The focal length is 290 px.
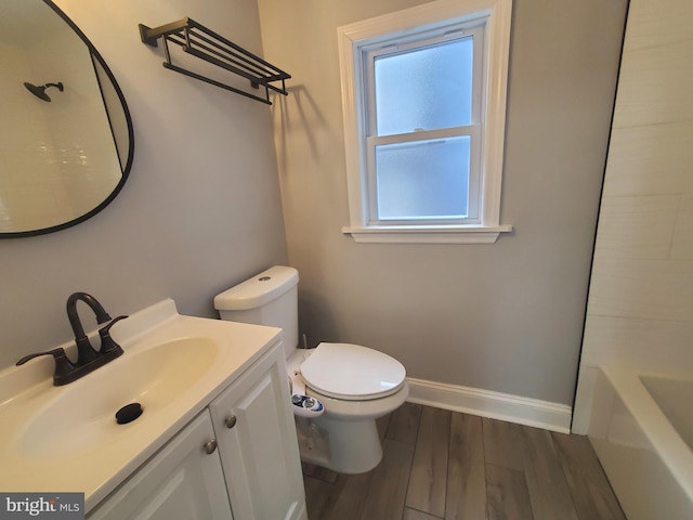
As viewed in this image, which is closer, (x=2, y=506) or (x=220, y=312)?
(x=2, y=506)

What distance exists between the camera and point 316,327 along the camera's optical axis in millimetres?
1803

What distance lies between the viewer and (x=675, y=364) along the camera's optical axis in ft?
3.93

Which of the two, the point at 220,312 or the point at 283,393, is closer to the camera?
the point at 283,393

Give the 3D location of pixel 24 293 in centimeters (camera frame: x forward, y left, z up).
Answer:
(71, 79, -8)

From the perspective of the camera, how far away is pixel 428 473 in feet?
4.21

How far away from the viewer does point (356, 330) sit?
1728 millimetres

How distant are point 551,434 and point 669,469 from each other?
593 mm

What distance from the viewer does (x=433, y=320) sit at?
5.09 feet

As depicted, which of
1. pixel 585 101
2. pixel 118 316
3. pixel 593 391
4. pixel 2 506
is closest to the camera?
pixel 2 506

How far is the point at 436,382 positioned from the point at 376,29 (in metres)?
1.79

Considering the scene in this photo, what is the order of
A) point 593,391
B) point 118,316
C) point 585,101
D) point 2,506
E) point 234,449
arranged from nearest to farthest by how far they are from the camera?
point 2,506 < point 234,449 < point 118,316 < point 585,101 < point 593,391

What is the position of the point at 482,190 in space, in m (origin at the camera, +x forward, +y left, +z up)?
(1.34, -0.63, 0.32)

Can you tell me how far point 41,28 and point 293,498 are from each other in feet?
5.07

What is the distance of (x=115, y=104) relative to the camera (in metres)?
0.88

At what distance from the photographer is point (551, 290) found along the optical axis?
4.34 feet

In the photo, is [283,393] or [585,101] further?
[585,101]

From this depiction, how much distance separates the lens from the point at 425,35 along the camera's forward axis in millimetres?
1277

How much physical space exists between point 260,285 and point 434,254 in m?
0.85

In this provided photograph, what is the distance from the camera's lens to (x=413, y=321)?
62.7 inches

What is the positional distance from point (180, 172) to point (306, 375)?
0.94 m

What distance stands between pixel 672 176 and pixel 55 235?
1988 mm

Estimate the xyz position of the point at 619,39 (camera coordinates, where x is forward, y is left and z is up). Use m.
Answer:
(1.05, -0.98, 0.79)
